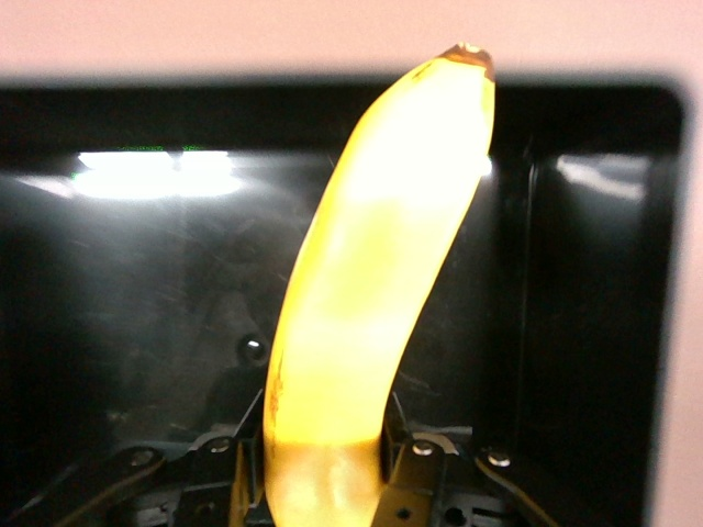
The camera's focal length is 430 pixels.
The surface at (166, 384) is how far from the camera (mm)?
241 millimeters
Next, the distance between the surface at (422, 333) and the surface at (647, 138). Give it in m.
0.133 meters
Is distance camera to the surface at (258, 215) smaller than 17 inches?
Yep
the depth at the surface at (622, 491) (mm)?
169 millimeters
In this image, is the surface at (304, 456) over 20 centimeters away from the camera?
Nope
